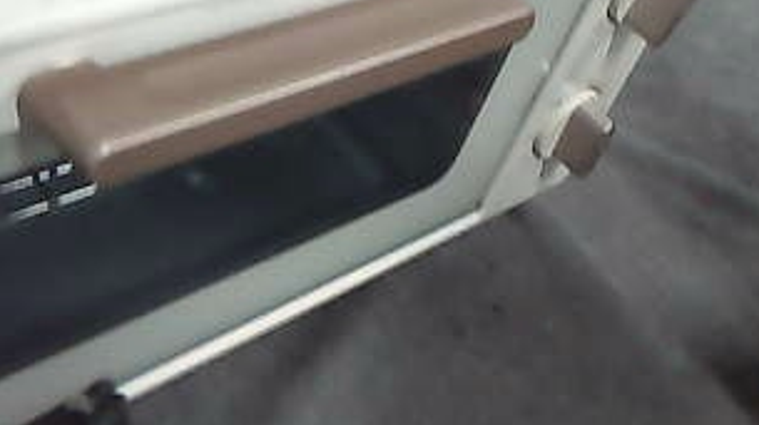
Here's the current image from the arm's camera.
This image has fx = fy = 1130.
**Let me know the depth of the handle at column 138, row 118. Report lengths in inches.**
9.2 in, roughly.

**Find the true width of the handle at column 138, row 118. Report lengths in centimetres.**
Approximately 2.5 cm.

